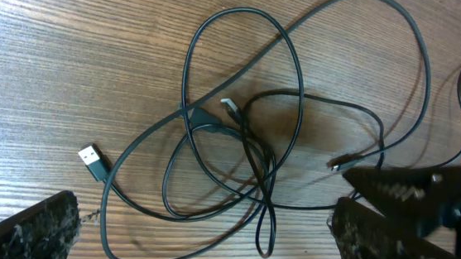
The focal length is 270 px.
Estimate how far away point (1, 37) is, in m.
0.175
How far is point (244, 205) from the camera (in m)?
0.275
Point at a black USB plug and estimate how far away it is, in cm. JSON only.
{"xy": [89, 154], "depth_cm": 21.2}
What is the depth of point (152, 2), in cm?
19.5
